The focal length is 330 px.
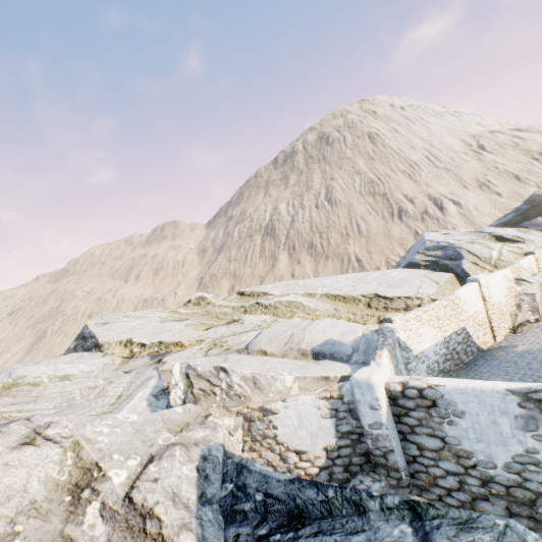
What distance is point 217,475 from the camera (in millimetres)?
6080

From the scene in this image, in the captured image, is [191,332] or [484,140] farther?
[484,140]

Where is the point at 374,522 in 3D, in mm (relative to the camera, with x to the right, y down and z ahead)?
(1568, 3809, 4685)

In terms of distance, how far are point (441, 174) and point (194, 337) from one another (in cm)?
5947

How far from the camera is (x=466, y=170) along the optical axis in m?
57.6

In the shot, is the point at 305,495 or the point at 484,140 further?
the point at 484,140

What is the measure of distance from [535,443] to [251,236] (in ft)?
224

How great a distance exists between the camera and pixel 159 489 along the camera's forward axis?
5368 mm

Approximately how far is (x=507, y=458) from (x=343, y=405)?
2.99 metres

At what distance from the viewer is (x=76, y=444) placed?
19.5 feet

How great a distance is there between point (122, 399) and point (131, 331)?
5.71 metres

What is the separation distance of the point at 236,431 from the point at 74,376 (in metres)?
8.11

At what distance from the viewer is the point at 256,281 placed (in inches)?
2288

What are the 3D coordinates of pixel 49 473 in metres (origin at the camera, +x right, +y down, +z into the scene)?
(-3.71, 3.40, 5.47)

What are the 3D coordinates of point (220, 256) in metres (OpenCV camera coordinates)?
(-11.17, -3.15, 73.78)

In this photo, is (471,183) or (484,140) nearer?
(471,183)

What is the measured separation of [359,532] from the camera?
15.0 feet

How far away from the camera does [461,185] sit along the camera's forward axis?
54.8m

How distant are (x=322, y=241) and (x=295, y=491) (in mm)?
53021

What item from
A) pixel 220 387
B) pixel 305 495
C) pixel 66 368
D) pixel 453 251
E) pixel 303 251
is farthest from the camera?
pixel 303 251

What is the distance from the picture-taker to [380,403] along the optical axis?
21.0ft

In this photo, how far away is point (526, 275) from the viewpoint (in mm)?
17483

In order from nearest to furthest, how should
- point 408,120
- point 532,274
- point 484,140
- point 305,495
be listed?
1. point 305,495
2. point 532,274
3. point 484,140
4. point 408,120
